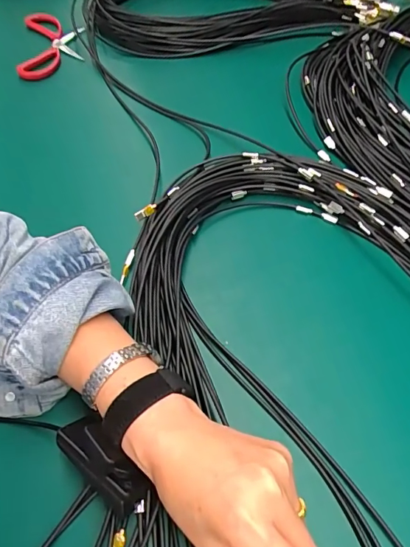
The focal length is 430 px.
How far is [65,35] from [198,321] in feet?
1.741

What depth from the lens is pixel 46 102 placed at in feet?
2.018

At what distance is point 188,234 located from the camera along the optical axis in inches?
17.21

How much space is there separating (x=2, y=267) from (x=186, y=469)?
19.9 cm

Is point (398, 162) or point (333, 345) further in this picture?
point (398, 162)

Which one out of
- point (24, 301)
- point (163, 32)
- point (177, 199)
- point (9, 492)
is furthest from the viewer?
point (163, 32)

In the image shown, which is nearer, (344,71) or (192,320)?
(192,320)

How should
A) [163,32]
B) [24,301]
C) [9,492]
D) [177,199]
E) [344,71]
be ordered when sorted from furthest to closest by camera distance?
[163,32] > [344,71] > [177,199] > [9,492] > [24,301]

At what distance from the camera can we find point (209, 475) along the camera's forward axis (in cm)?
23.3

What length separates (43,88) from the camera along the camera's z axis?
623mm

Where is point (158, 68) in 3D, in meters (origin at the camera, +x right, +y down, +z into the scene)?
(-0.071, -0.317, 0.666)

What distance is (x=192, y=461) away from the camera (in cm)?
24.6

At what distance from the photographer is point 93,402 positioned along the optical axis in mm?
294

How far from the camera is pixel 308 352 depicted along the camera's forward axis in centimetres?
37.9

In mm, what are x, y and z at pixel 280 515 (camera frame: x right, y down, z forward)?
(38, 122, 216)

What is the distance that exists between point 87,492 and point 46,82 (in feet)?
1.828

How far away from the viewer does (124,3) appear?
0.747m

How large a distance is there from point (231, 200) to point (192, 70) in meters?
0.315

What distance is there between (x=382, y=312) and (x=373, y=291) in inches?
0.92

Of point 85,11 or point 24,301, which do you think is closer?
point 24,301

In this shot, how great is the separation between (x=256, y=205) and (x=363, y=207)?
0.110 meters

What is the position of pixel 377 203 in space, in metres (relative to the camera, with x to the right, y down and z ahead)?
(0.177, -0.071, 0.441)

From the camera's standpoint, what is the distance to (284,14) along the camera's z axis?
25.53 inches
